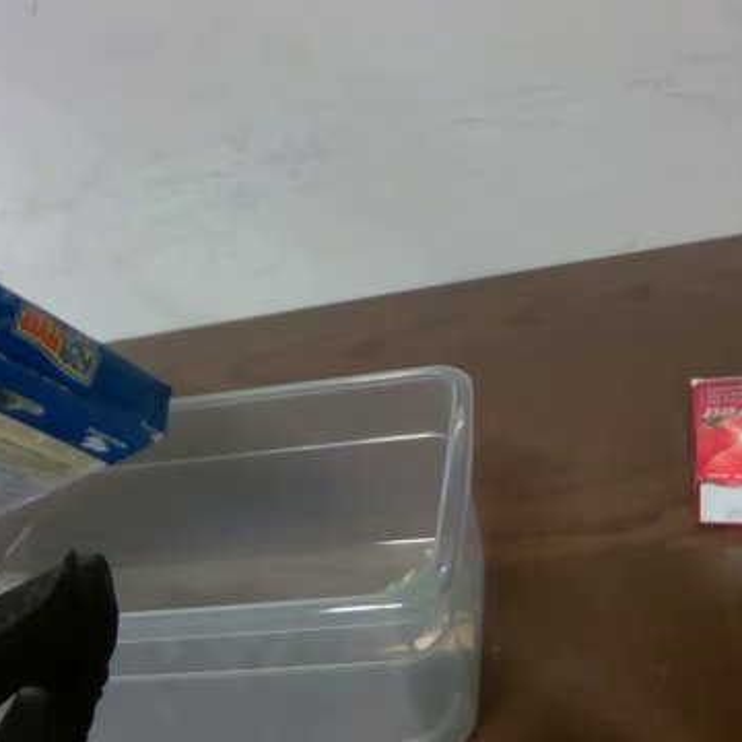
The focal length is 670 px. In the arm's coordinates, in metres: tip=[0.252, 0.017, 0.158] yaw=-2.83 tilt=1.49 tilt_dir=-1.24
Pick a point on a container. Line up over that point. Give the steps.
Container: pixel (283, 532)
Going straight down, the gripper lands: below the picture
Error right in the picture ≈ -0.123 m
Error up in the picture ≈ 0.193 m
Picture right, in the arm's axes = (cos(yaw), sin(yaw)) = (cos(-2.83), sin(-2.83)) = (-0.952, -0.307)
Picture up, in the arm's axes = (-sin(yaw), cos(yaw)) = (0.307, -0.952)
Move = error right × picture right + error up × picture up = -0.123 × (-0.952, -0.307) + 0.193 × (0.307, -0.952) = (0.176, -0.146) m
Goal = tip + move = (0.252, 0.017) + (0.176, -0.146) = (0.428, -0.129) m
Distance to move = √(0.176² + (-0.146)²) = 0.229 m
Lined up before moving (within 0.02 m)? 0.229 ≥ 0.02, so no
